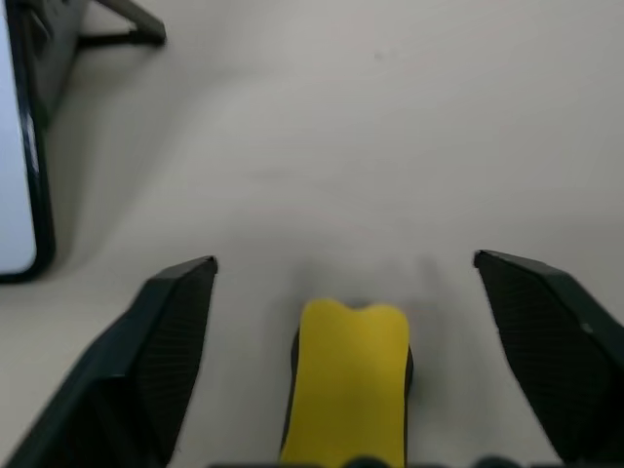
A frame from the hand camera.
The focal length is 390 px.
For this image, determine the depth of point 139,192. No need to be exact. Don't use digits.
Fifteen centimetres

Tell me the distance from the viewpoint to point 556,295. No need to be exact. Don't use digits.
Seven centimetres

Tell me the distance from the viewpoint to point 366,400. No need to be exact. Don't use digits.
Ten centimetres

